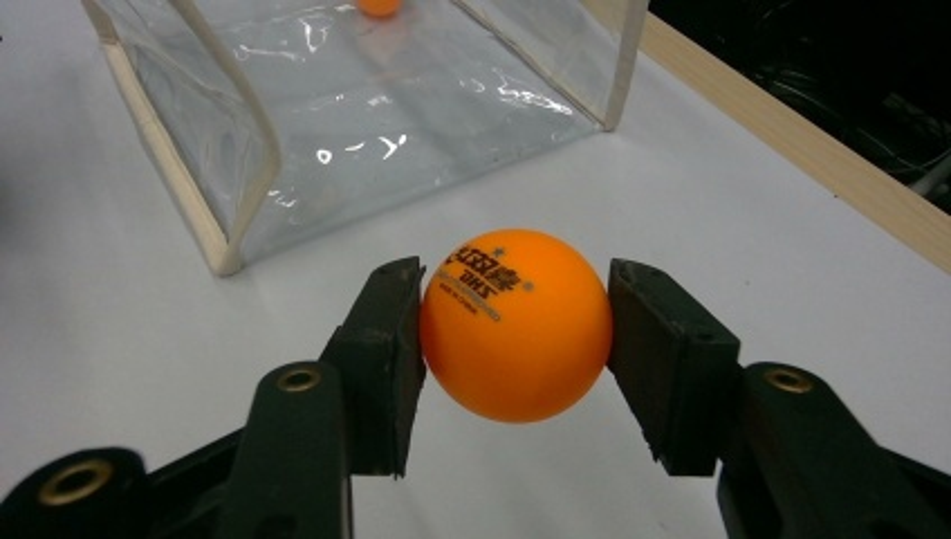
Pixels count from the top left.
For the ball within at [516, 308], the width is 3.2 cm.
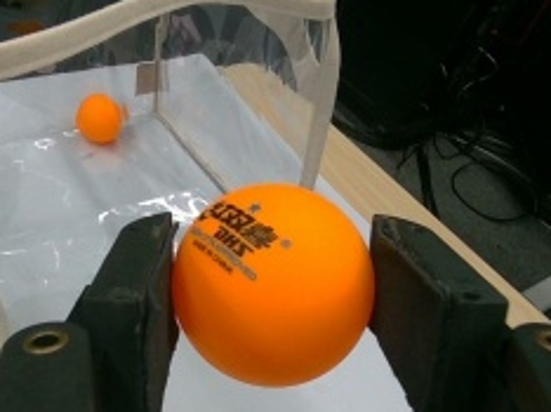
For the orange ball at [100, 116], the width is 3.6 cm.
